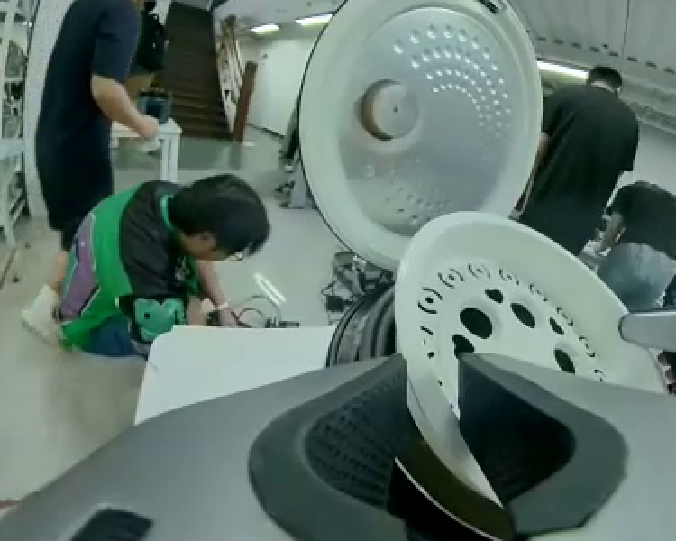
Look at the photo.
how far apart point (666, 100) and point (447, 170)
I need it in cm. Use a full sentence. A string stretched from point (666, 100) to point (447, 170) would measure 445.2 centimeters.
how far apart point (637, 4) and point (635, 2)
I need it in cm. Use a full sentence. A string stretched from point (637, 4) to point (635, 2) would measure 2.6 centimeters.
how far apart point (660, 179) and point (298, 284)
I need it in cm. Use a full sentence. A string stretched from point (660, 179) to point (298, 284) would measure 496.9 centimeters.
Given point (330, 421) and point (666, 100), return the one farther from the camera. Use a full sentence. Between point (666, 100) and point (330, 421), the one that lies farther from the camera is point (666, 100).
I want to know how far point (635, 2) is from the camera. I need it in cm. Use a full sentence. Measured from the camera, point (635, 2) is 60.4 centimeters away.
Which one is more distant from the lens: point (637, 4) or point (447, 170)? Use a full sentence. Between point (637, 4) and point (447, 170), the object deeper in the scene is point (637, 4).
